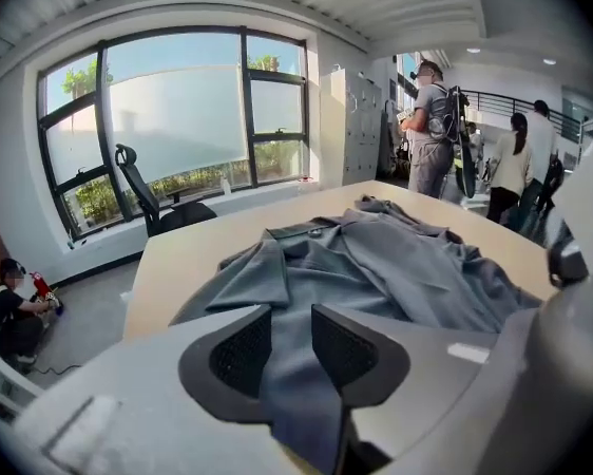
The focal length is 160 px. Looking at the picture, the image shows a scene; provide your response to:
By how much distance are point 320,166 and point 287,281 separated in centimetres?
223.3

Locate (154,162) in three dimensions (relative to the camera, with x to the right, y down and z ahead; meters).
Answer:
(-1.579, -0.824, 1.272)

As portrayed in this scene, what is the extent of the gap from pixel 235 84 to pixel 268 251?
7.312ft

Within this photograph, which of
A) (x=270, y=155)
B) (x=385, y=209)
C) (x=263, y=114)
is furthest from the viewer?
(x=270, y=155)

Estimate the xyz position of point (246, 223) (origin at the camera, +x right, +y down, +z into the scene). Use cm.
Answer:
(-13.1, -3.7, 40.1)

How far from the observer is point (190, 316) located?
149 millimetres

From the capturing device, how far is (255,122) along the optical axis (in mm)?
1684

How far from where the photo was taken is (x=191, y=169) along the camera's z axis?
5.124 ft

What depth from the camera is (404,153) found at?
2536mm

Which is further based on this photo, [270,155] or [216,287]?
[270,155]

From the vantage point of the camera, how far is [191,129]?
134.5cm

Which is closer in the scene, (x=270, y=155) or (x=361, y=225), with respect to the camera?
(x=361, y=225)

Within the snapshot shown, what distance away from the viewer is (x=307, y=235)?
33.1cm

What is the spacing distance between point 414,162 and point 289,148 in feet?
5.48

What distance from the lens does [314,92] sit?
5.452 feet

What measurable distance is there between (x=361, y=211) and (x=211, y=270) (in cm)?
41.6

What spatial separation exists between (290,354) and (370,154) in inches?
99.76

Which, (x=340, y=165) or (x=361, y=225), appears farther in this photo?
(x=340, y=165)

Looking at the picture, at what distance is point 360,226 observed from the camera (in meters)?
0.31

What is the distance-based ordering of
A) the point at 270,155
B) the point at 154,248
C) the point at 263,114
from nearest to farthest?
1. the point at 154,248
2. the point at 263,114
3. the point at 270,155

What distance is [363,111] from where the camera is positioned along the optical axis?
1.59m

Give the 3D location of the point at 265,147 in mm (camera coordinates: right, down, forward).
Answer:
(-414, -1222, 1924)

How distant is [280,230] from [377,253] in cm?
19.5
